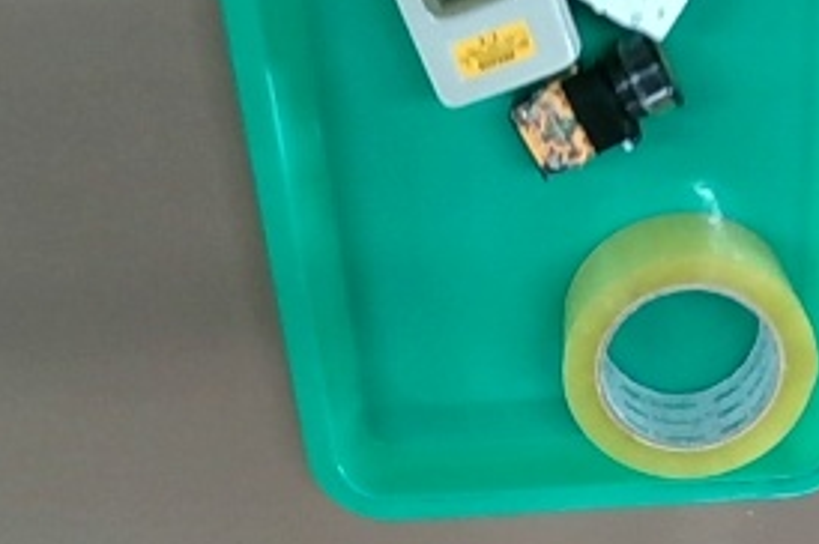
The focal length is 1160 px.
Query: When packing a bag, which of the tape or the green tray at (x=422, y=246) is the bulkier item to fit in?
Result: the green tray
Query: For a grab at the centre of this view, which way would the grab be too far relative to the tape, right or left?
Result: left
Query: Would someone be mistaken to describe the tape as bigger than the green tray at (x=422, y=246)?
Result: yes
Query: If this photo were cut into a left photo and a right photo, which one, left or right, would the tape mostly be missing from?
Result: left
